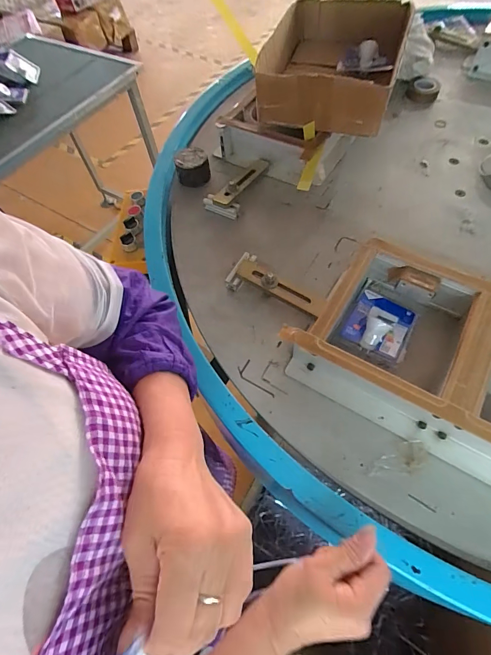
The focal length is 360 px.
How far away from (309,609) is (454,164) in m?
0.715

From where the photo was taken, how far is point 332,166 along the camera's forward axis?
0.647 meters

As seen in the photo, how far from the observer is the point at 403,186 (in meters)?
0.626

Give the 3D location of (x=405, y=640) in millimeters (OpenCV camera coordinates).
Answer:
(386, 758, 866)

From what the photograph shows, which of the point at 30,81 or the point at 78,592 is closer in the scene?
the point at 78,592

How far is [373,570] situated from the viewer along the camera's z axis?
0.300m

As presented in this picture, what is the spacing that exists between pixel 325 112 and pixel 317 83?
0.157 feet

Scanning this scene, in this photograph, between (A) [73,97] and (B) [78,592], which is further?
(A) [73,97]

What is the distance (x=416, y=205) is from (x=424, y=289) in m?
0.232

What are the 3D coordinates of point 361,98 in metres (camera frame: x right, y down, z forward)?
(0.173, -0.340, 0.532)

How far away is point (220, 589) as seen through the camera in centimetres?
20.3

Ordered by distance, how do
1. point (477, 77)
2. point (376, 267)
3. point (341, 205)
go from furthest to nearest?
point (477, 77)
point (341, 205)
point (376, 267)

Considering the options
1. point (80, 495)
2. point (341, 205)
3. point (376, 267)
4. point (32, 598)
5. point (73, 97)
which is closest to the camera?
point (32, 598)

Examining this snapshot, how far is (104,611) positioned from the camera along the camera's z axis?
0.222m

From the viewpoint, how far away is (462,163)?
64.9 cm

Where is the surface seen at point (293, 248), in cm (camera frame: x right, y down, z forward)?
(7.6, -12.7, 57.3)

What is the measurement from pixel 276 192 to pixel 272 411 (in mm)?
397

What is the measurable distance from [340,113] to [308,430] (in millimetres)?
485

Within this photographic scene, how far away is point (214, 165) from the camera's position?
2.315ft

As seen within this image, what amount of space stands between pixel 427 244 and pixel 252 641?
55.0cm

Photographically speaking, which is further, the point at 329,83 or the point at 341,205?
the point at 341,205

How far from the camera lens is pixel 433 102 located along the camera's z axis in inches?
29.51

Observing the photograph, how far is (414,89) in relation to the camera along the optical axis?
0.759 meters
